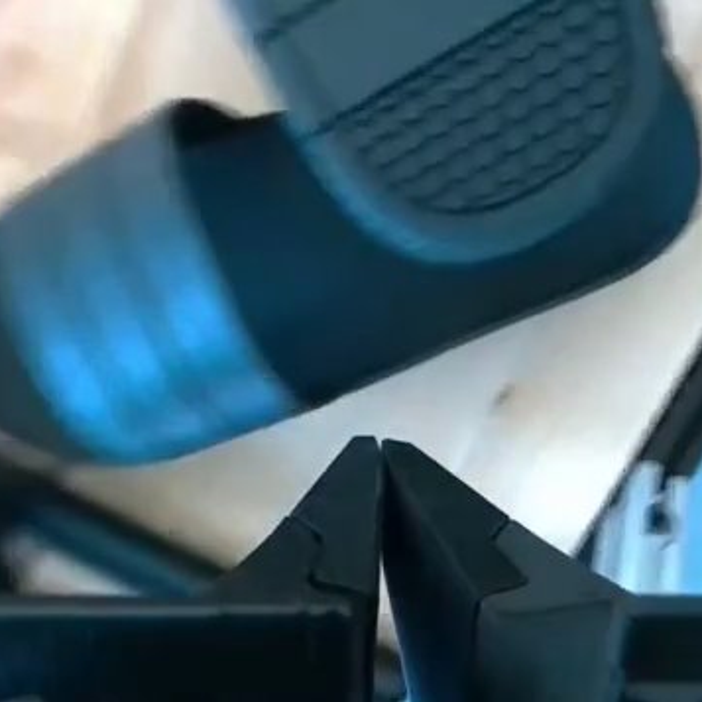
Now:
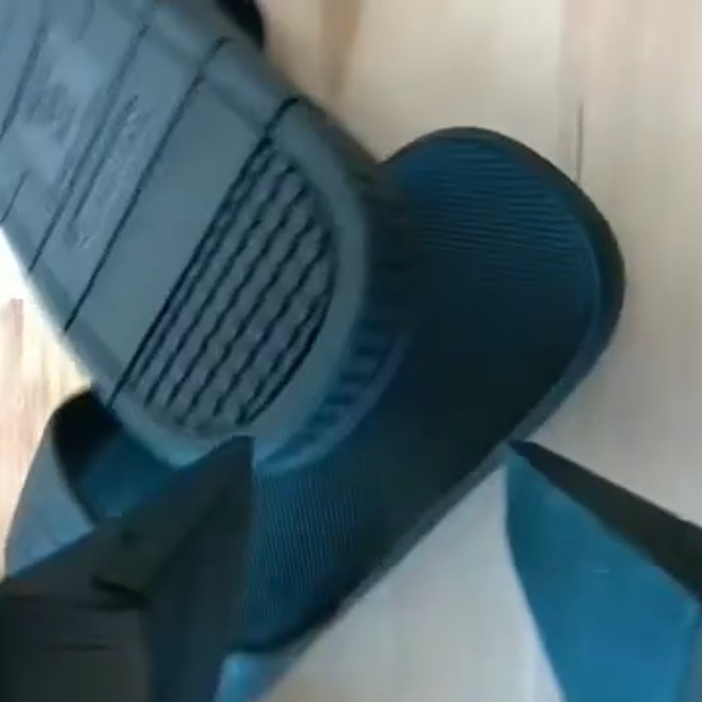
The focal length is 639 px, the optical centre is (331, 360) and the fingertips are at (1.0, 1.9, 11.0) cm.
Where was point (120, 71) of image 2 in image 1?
out of view
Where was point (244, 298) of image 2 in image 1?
[516, 105]
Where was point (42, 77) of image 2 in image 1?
out of view
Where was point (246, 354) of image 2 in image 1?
[496, 155]
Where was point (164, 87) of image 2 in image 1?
out of view
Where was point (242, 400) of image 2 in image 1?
[475, 192]
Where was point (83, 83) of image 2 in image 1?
out of view
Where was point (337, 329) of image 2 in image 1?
[594, 171]
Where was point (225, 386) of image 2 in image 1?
[460, 173]
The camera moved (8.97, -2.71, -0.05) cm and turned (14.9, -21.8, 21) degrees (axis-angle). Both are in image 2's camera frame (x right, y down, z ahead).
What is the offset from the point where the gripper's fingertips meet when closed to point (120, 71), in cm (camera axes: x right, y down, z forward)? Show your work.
In image 1: out of view, so can't triangulate
Estimated depth ~ 14.6 cm
Right of the camera = (x - centre x) * depth / focal length = (120 - 331) * 14.6 / 639 = -4.8 cm
Down from the camera = (y - centre y) * depth / focal length = (71 - 360) * 14.6 / 639 = -6.6 cm
Offset = (right, down, depth) - fingertips = (-4.8, -6.6, 14.6) - (1.0, 1.9, 11.0) = (-5.8, -8.5, 3.6) cm
Would the fingertips close on that exact spot? no
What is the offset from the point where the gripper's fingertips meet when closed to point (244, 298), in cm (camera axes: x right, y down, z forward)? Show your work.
In image 1: (516, 105)
Lens distortion: small
Corrected for the turn = (516, 105) rotated by (-14.9, 21.8, -21) degrees = (699, 157)
Shift in x = 699 - 244 = 455 px
Pixels from centre = 699 - 331 = 368 px
Depth = (focal length * move right - pixels from centre * move ahead) / shift = (639 * 8.97 - 368 * (-0.05)) / 455 = (5731.83 - (-18.4)) / 455 = 5750.23 / 455 = 12.6 cm
Right of the camera = (x - centre x) * depth / focal length = (244 - 331) * 12.6 / 639 = -1.7 cm
Down from the camera = (y - centre y) * depth / focal length = (298 - 360) * 12.6 / 639 = -1.2 cm
Offset = (right, down, depth) - fingertips = (-1.7, -1.2, 12.6) - (1.0, 1.9, 11.0) = (-2.7, -3.1, 1.6) cm
Would the fingertips close on that exact spot? no
